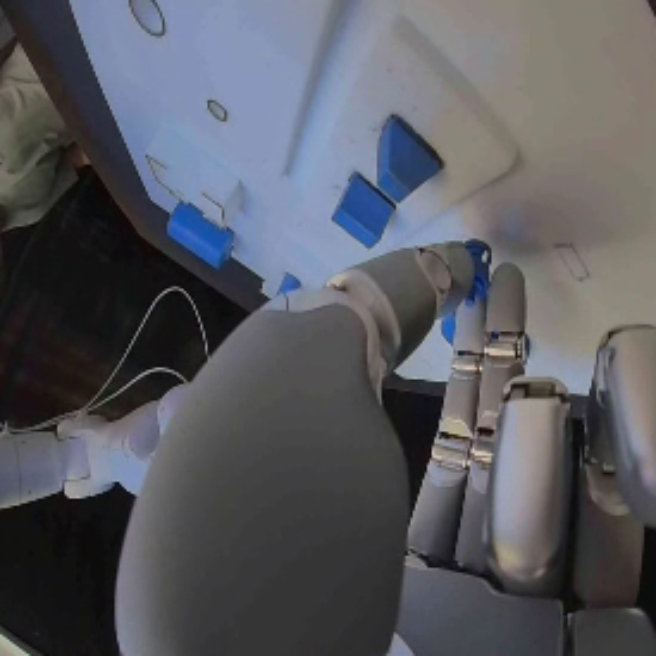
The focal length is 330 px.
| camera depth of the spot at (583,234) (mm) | 94 |
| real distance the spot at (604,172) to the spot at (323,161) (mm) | 111 |
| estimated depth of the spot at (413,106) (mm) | 93 |
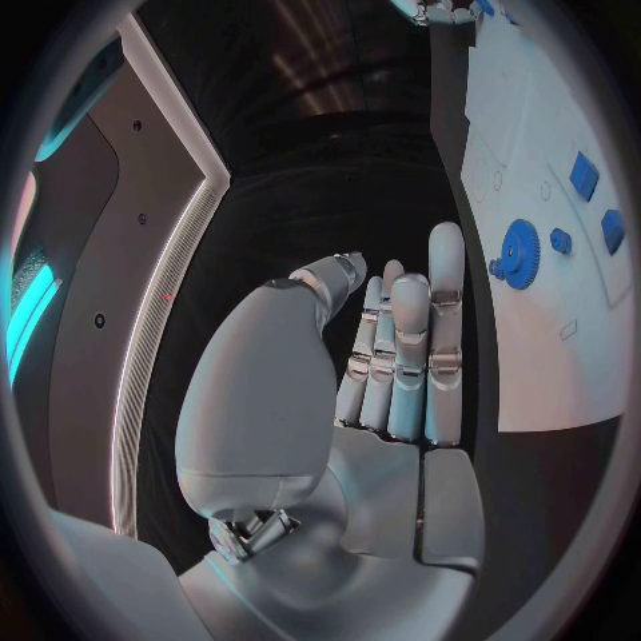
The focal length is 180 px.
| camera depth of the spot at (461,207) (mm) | 302 |
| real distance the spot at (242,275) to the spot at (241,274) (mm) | 17 |
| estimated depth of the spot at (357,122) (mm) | 900 |
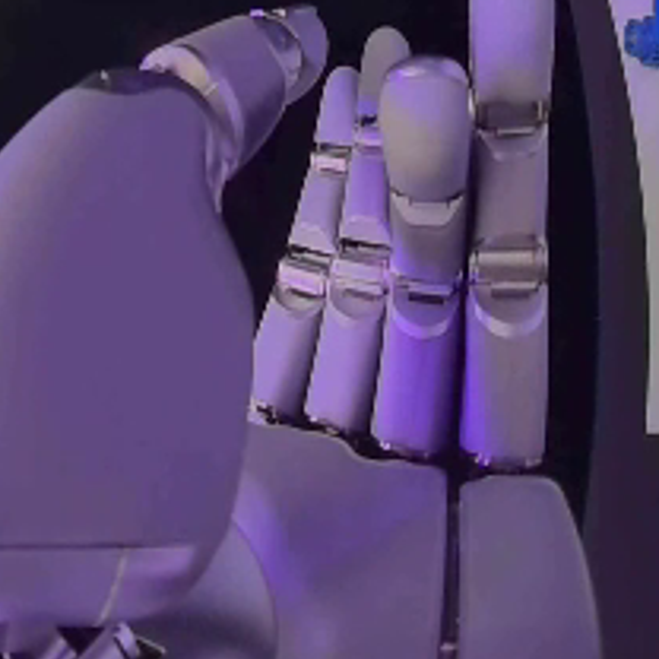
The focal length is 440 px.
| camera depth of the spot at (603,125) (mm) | 270 |
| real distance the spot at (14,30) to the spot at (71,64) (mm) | 258 |
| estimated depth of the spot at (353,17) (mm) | 658 |
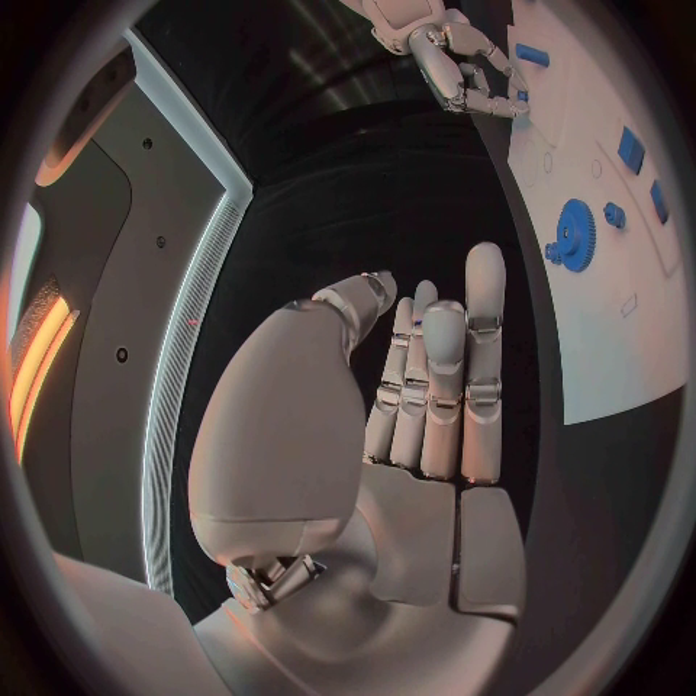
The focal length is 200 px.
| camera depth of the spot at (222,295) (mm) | 1195 |
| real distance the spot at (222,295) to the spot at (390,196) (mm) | 1191 |
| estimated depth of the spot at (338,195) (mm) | 984 |
